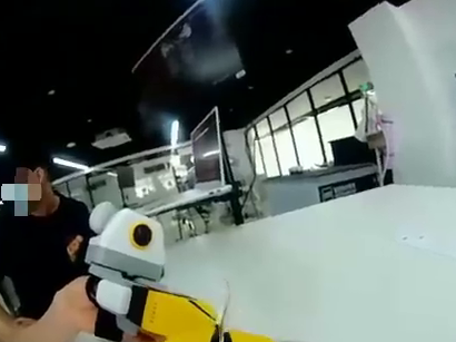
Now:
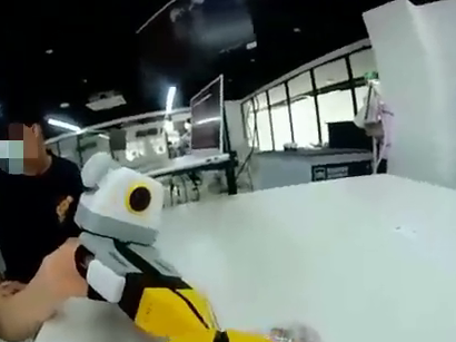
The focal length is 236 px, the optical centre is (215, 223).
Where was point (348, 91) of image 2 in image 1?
[346, 106]
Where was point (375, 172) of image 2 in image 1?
[382, 184]
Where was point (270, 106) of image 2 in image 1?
[273, 131]
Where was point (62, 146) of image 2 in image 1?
[72, 185]
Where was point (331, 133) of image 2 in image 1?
[335, 151]
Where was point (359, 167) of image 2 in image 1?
[366, 182]
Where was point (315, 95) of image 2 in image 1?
[315, 115]
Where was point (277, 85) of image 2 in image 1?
[277, 109]
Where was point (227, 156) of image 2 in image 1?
[229, 187]
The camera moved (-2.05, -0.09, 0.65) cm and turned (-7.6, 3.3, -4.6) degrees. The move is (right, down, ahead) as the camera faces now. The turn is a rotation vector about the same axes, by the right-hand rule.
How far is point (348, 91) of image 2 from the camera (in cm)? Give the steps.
Match in image 1: (346, 106)
Lens distortion: too large to triangulate
Estimated depth: about 308.9 cm
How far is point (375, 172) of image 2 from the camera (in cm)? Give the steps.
Match in image 1: (382, 184)
Lens distortion: too large to triangulate
Estimated depth: about 226.6 cm
